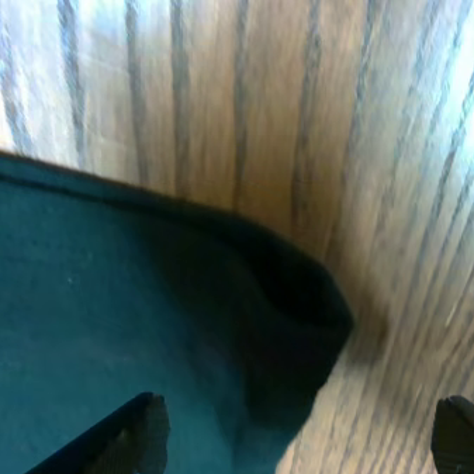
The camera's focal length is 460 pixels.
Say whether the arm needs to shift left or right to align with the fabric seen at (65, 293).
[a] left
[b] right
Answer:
[a]
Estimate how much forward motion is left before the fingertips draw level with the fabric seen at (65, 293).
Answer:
0.8 in
